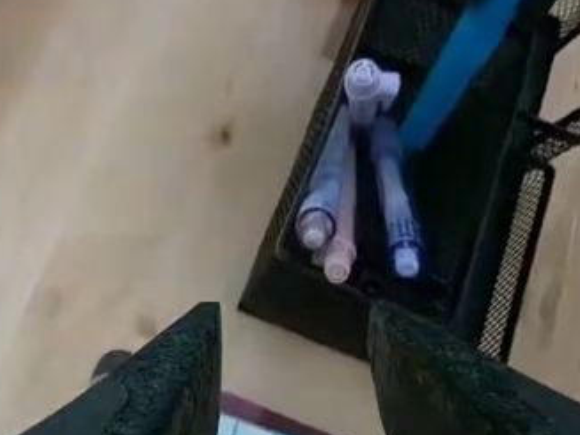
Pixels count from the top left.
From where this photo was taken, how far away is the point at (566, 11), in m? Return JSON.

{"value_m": 0.282}

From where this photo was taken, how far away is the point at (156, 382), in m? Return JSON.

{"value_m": 0.070}

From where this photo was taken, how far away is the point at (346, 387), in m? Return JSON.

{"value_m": 0.242}

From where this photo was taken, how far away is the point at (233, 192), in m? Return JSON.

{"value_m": 0.257}

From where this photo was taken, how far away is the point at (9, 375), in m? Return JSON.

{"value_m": 0.215}

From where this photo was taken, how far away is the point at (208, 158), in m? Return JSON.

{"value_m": 0.259}

